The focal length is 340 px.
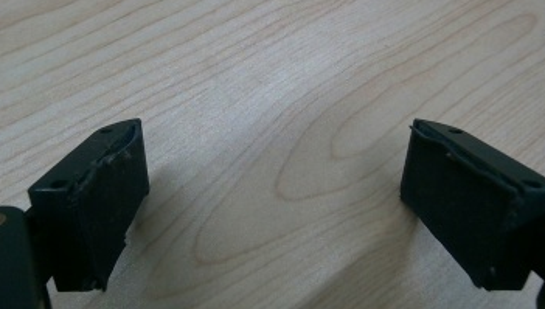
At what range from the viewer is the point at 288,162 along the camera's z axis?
0.350 feet

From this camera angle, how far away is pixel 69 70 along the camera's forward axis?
11.6 centimetres

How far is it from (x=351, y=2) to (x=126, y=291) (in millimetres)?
130

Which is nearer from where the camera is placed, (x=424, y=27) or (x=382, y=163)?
(x=382, y=163)

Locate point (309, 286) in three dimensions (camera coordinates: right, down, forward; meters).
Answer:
(0.010, 0.036, 0.092)

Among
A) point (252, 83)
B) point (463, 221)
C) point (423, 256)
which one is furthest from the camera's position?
point (252, 83)

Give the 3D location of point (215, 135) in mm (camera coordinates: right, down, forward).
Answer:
(-19, -6, 109)

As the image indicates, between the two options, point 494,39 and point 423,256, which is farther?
point 494,39

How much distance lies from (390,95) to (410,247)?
0.05 meters

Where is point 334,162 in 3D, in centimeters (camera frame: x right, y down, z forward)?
(1.9, 0.2, 10.7)

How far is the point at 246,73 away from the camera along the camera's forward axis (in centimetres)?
11.9

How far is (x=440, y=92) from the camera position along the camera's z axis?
0.395 feet

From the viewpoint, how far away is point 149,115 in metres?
0.11

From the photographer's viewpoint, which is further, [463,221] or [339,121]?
[339,121]

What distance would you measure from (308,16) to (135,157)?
0.290 ft

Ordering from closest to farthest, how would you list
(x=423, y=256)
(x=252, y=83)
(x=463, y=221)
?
(x=463, y=221)
(x=423, y=256)
(x=252, y=83)

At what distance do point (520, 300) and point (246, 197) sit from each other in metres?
0.07

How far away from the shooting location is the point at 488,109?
0.12m

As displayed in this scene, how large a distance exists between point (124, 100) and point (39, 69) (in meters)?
0.04

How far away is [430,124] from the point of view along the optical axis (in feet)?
0.29

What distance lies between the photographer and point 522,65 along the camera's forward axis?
0.418ft

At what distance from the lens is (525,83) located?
0.12 m
